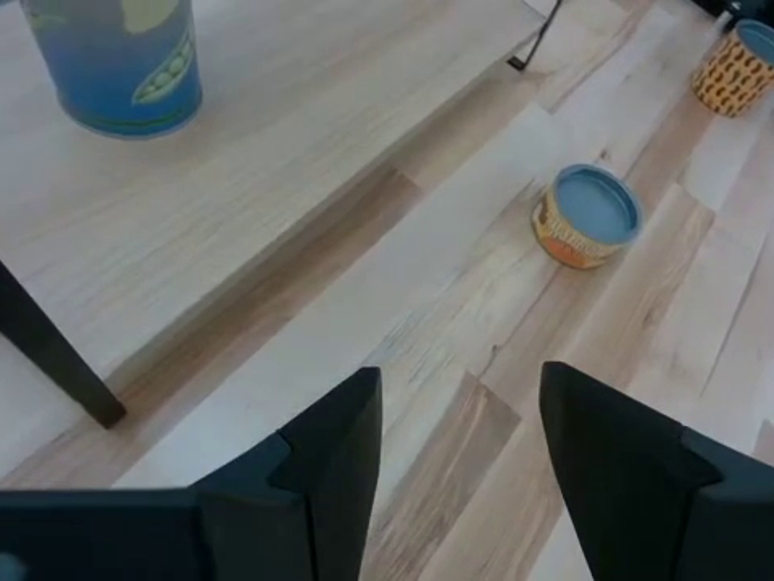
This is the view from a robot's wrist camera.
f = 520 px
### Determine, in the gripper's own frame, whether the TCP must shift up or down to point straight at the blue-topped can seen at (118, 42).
Up

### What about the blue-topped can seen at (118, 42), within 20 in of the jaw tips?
Yes

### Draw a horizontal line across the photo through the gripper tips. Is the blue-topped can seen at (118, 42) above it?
Yes

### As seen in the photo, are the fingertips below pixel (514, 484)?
No

